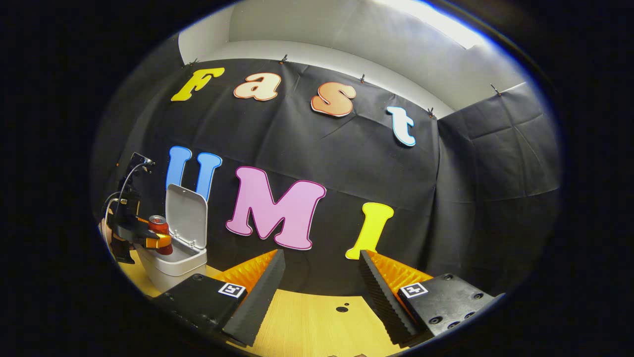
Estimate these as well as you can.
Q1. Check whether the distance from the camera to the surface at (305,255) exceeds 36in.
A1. no

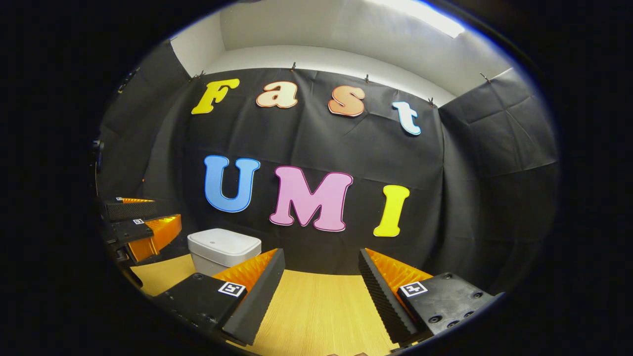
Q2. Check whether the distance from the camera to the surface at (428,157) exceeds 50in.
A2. no

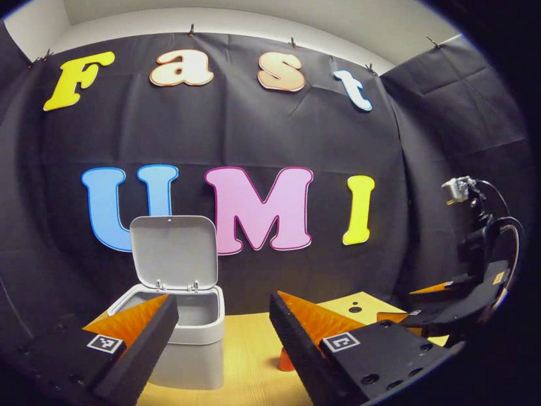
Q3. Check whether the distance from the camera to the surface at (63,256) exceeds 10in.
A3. yes

